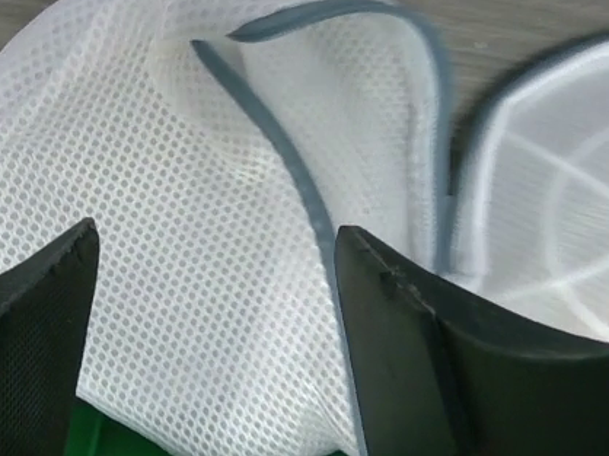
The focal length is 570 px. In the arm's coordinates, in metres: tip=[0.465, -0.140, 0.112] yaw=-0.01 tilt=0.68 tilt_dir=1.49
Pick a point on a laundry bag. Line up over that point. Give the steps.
Laundry bag: at (228, 101)
Spot straight below the gripper: (214, 183)
Offset right in the picture ≈ 0.005 m
Offset up in the picture ≈ 0.029 m
Picture right, in the arm's axes = (cos(yaw), sin(yaw)) = (cos(-0.01), sin(-0.01)) = (1.000, -0.010)
Picture up, in the arm's axes = (-sin(yaw), cos(yaw)) = (0.010, 1.000)
Move = offset right × picture right + offset up × picture up = 0.005 × (1.000, -0.010) + 0.029 × (0.010, 1.000) = (0.005, 0.029) m
New position = tip + move = (0.465, -0.140) + (0.005, 0.029) = (0.470, -0.111) m
Distance to move = √(0.005² + 0.029²) = 0.029 m
Lined up before moving (within 0.02 m)? 0.029 ≥ 0.02, so no
